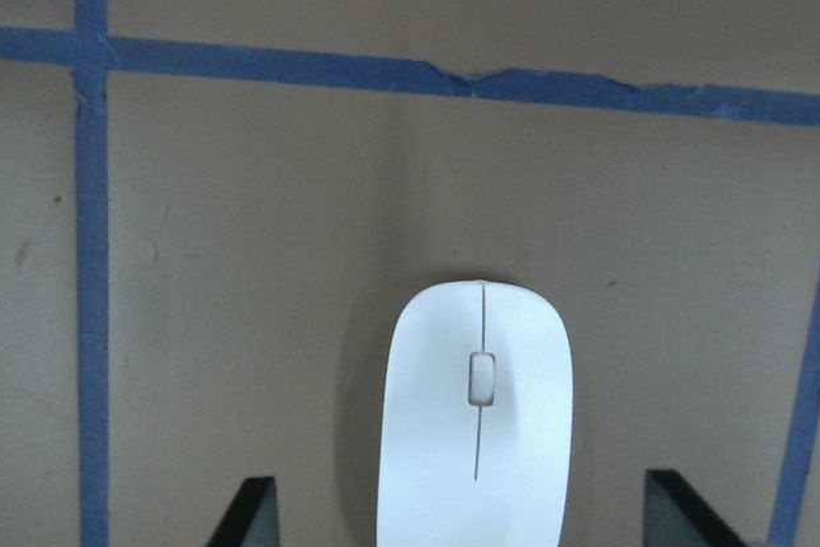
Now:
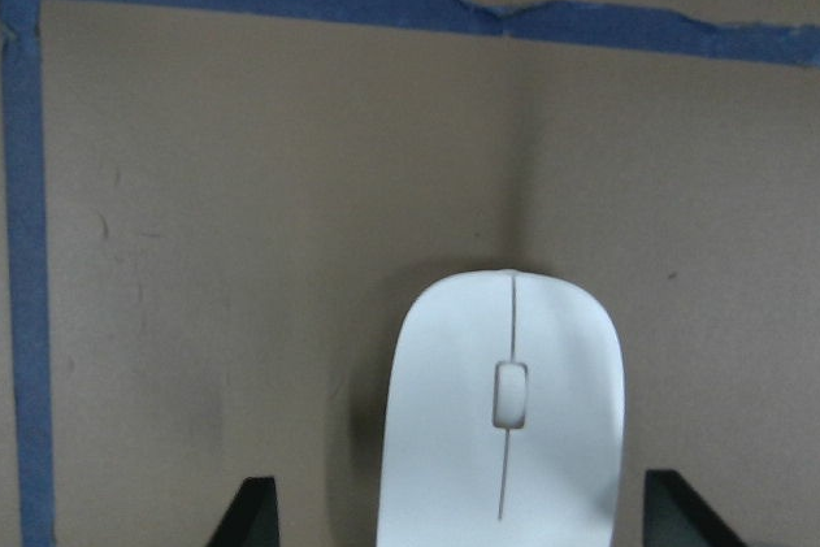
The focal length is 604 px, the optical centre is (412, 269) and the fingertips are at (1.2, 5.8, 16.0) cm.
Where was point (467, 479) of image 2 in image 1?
[448, 448]
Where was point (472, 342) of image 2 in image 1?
[451, 337]
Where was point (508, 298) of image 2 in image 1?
[479, 302]
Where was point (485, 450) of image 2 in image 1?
[462, 423]
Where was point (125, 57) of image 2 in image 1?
[174, 116]
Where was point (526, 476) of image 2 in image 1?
[496, 443]
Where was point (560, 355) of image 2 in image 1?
[521, 347]
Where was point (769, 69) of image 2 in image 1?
[681, 119]
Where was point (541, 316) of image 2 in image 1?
[505, 316]
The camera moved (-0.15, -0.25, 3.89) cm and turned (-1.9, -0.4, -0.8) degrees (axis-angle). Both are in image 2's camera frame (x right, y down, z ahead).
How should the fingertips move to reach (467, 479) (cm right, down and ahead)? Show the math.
Match in image 1: (448, 448)
Lens distortion: small
Without the rotation = (448, 448) rotated by (1.9, 0.4, 0.8) degrees = (450, 427)
Disparity in y = 427 - 479 = -52 px
Pixels from centre = 427 - 269 = 158 px
Depth = (focal length · move down - pixels from centre · move ahead) / disparity = (604 · (-0.25) - 158 · 3.89) / (-52) = (-151 - 614.62) / (-52) = -765.62 / (-52) = 14.7 cm
Right of the camera = (x - centre x) · depth / focal length = (467 - 412) · 14.7 / 604 = 1.3 cm
Down from the camera = (y - centre y) · depth / focal length = (479 - 269) · 14.7 / 604 = 5.1 cm
From the fingertips = (right, down, depth) - fingertips = (1.3, 5.1, 14.7) - (1.2, 5.8, 16.0) = (0.1, -0.7, -1.3) cm
Between the fingers? yes
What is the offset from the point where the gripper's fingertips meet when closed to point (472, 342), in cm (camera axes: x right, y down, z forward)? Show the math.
Match in image 1: (451, 337)
Lens distortion: small
Without the rotation = (451, 337) rotated by (1.9, 0.4, 0.8) degrees = (454, 317)
Disparity in y = 317 - 342 = -25 px
Pixels from centre = 317 - 269 = 48 px
Depth = (focal length · move down - pixels from centre · move ahead) / disparity = (604 · (-0.25) - 48 · 3.89) / (-25) = (-151 - 186.72) / (-25) = -337.72 / (-25) = 13.5 cm
Right of the camera = (x - centre x) · depth / focal length = (472 - 412) · 13.5 / 604 = 1.3 cm
Down from the camera = (y - centre y) · depth / focal length = (342 - 269) · 13.5 / 604 = 1.6 cm
From the fingertips = (right, down, depth) - fingertips = (1.3, 1.6, 13.5) - (1.2, 5.8, 16.0) = (0.1, -4.2, -2.5) cm
Between the fingers? no
